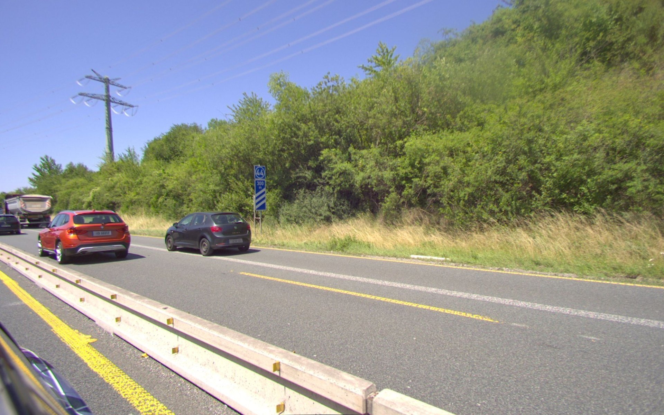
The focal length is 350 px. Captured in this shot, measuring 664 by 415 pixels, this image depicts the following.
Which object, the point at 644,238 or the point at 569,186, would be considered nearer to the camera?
the point at 644,238

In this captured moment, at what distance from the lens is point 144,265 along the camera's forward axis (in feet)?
31.6

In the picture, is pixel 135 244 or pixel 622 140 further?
pixel 622 140

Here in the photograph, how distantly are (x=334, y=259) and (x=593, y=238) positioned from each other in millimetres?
6986

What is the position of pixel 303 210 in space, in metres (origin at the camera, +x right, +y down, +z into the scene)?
(-1.20, 0.22, 17.83)

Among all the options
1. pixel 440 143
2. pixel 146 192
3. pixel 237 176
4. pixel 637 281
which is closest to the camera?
pixel 637 281

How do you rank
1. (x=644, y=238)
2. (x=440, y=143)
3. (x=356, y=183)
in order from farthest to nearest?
(x=356, y=183)
(x=440, y=143)
(x=644, y=238)

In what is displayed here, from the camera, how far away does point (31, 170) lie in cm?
5975

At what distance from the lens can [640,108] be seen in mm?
10148

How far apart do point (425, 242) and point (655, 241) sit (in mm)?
5567

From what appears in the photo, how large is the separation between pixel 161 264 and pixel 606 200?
13.0 metres

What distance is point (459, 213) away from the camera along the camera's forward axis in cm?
1172

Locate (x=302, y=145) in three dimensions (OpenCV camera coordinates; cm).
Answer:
(-132, -321, 1853)

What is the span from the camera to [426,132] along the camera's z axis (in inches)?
614

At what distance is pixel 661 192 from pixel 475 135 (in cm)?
566

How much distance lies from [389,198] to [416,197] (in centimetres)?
294

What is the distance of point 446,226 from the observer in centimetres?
1282

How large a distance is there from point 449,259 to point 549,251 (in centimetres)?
238

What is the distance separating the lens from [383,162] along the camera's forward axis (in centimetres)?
1496

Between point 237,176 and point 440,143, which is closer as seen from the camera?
point 440,143

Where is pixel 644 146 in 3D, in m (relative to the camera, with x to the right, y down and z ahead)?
(9.27, -1.70, 10.06)

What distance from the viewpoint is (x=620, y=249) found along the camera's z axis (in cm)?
857

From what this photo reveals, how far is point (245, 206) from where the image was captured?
2079cm
